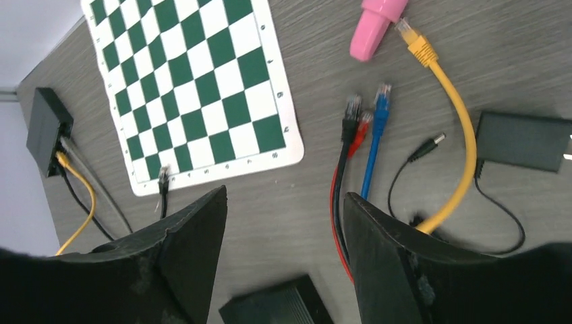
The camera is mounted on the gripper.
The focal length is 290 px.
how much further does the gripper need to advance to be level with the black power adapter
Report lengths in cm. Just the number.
5.1
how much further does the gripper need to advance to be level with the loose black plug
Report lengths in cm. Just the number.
16.8
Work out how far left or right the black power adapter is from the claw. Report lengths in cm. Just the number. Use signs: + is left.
-15.8
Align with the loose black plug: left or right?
left
